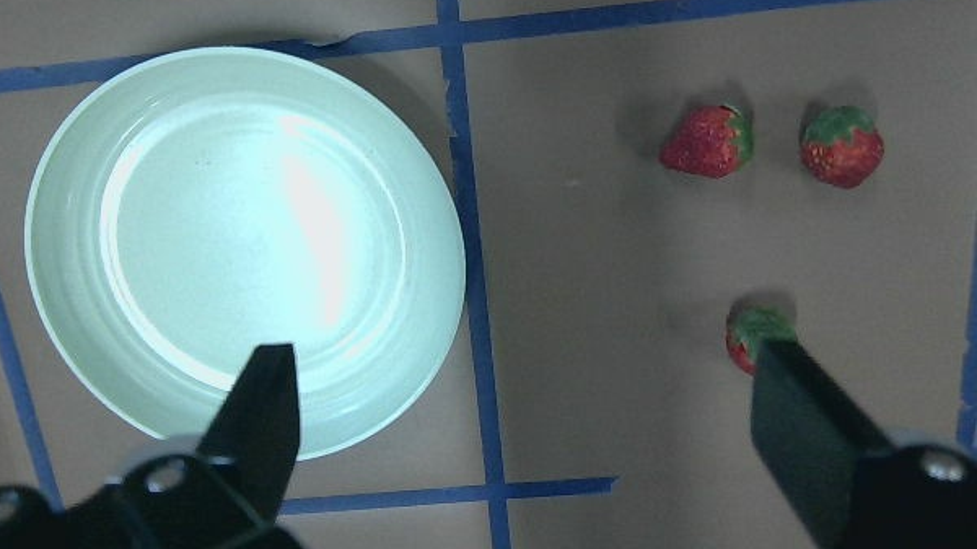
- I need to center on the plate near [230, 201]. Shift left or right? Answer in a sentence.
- Relative to the gripper, the plate is on the left.
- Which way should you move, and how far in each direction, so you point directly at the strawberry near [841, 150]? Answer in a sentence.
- Aligning the claw with the strawberry near [841, 150] in the tool frame takes 139 mm to the right and 19 mm up.
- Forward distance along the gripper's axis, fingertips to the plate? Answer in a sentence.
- Measured along the approach axis, the fingertips are short of the plate by 190 mm.
